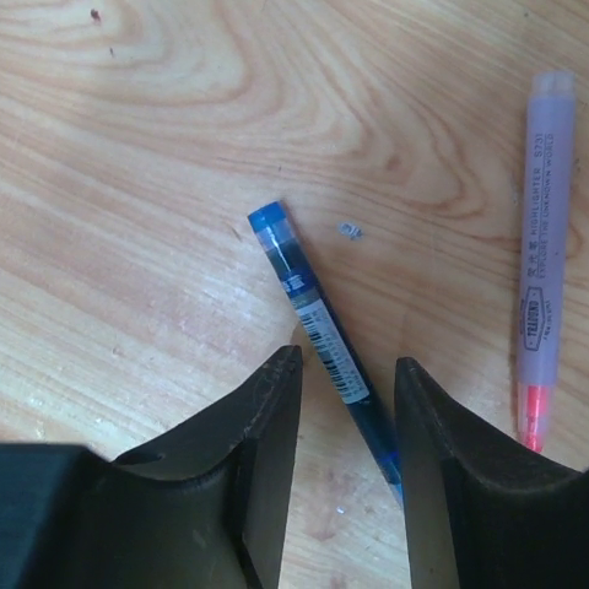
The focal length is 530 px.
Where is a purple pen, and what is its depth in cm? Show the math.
Pixel: (551, 104)
Edges: (522, 259), (564, 261)
Apparent span = √((564 − 522)² + (261 − 259)²) = 42 px
True span ≈ 1.0 cm
Depth = focal length × true span ÷ apparent span = 530 × 1.0 ÷ 42 = 12.6 cm
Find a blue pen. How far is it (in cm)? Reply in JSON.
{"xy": [269, 221], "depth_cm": 14.0}
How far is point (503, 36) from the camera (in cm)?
13.6
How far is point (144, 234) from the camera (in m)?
0.147
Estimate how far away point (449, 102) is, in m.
0.139
